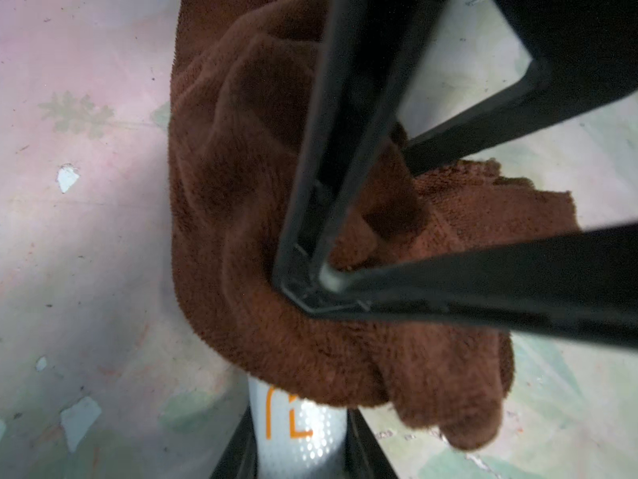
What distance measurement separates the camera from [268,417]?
7.2 centimetres

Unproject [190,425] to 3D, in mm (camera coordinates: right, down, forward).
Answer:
(-46, 62, 91)

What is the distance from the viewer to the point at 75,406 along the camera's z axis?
0.296 feet

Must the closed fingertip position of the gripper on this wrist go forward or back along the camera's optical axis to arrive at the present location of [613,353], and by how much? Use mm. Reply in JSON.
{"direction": "forward", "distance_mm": 20}

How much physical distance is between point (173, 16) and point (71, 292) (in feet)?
0.440

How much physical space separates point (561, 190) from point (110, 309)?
0.664ft

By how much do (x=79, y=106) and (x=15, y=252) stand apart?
0.222ft

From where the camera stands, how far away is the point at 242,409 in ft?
0.305

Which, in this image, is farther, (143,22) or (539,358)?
(143,22)

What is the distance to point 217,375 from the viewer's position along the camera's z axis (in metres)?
0.095

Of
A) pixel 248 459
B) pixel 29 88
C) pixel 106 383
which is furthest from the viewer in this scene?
pixel 29 88

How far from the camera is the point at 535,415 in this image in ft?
0.343

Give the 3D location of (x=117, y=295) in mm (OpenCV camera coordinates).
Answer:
(-81, 21, 102)

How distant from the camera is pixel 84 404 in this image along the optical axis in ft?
0.297

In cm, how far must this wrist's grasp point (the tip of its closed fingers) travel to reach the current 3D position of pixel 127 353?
6.9

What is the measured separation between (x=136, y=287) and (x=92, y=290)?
0.018 metres

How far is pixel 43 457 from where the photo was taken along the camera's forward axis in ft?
0.279

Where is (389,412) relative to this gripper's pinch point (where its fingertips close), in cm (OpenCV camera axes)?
(3.1, 0.5, 0.5)

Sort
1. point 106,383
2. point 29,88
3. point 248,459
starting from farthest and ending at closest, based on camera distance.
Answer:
point 29,88
point 106,383
point 248,459

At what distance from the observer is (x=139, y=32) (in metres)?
0.134

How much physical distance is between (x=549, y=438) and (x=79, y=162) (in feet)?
0.720

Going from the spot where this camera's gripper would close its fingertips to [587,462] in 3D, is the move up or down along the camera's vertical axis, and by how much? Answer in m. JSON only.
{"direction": "down", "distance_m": 0.023}

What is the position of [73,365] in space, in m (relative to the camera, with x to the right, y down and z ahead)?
(-0.093, 0.044, 0.094)

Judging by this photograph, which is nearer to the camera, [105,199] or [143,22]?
[105,199]

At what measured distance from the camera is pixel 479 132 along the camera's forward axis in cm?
8.1
